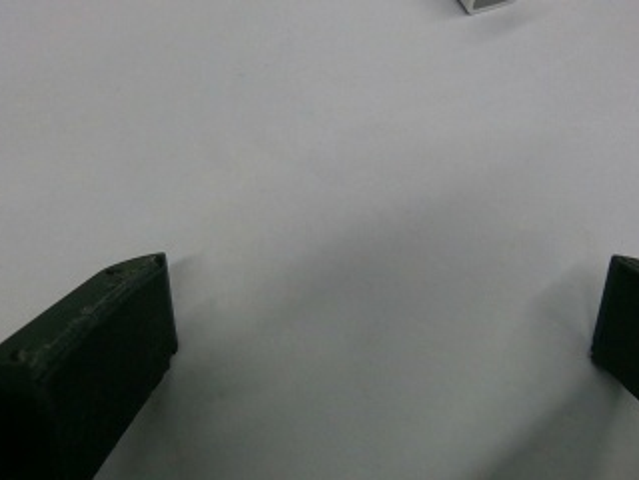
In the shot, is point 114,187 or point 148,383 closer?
point 148,383

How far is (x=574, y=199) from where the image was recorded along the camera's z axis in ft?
0.362

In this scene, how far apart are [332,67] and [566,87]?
0.072m

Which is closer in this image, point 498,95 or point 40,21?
point 498,95

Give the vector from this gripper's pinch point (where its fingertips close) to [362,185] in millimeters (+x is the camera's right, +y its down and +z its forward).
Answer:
(-5, -22, 4)

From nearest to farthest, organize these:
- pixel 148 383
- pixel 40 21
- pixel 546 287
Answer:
pixel 148 383 → pixel 546 287 → pixel 40 21

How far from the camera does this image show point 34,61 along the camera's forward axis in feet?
0.473

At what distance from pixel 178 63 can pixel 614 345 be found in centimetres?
14.0

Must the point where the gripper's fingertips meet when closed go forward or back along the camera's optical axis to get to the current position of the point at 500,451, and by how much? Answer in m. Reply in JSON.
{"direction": "back", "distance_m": 0.026}

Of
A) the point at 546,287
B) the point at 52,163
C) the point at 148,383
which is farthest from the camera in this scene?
the point at 52,163

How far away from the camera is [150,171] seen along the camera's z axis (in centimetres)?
12.2

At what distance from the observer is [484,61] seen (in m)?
0.133

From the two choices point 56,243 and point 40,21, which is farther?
point 40,21

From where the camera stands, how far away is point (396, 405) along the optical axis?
3.62 inches

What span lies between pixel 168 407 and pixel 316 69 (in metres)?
0.103

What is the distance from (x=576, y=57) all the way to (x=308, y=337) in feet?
0.396

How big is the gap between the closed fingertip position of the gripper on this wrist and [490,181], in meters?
0.038

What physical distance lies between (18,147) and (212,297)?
7.6 cm

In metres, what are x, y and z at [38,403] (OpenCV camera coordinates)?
(-0.032, 0.019, 0.052)

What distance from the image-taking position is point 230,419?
9.1 cm

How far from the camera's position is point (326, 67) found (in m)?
0.136

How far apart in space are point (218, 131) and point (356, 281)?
6.0 centimetres

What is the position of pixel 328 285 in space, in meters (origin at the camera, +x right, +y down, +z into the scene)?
(0.002, 0.011, 0.105)

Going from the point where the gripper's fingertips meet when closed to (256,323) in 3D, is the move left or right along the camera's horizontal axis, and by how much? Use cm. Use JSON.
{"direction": "left", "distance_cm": 3.1}

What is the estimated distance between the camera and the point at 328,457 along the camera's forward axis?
3.49 inches

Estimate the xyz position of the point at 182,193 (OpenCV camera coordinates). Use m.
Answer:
(-0.036, -0.013, 0.119)

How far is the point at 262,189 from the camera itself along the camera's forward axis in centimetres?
11.7
